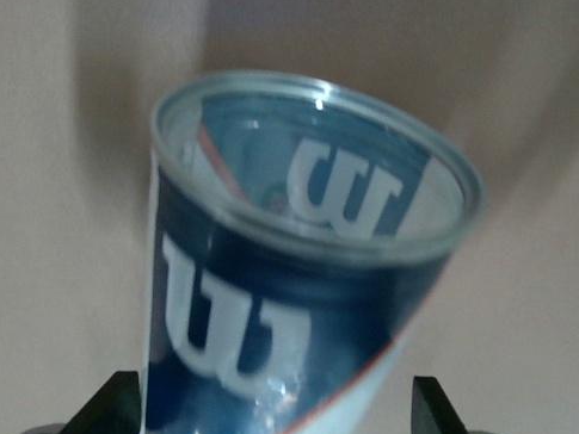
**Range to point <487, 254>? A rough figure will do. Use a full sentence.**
In camera coordinates, point <487, 254> has a depth of 17 centimetres.

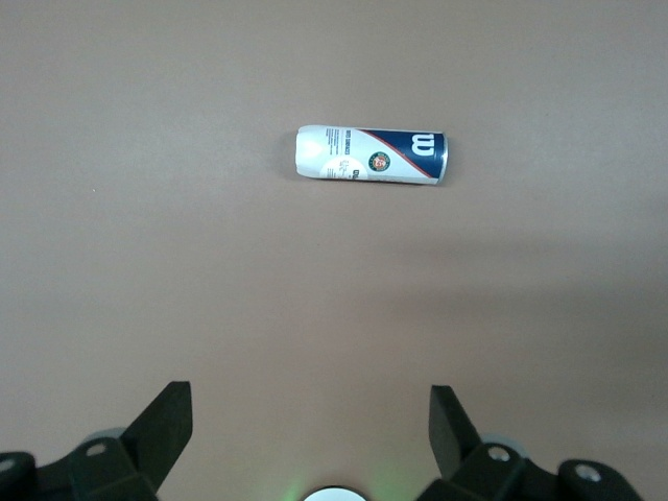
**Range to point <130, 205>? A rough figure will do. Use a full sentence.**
In camera coordinates, point <130, 205> has a depth of 64 centimetres.

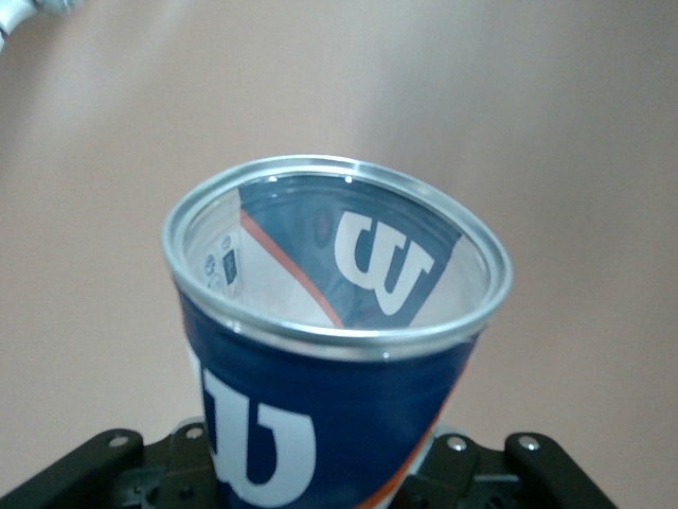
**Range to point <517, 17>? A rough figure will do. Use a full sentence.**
In camera coordinates, point <517, 17> has a depth of 37 centimetres.

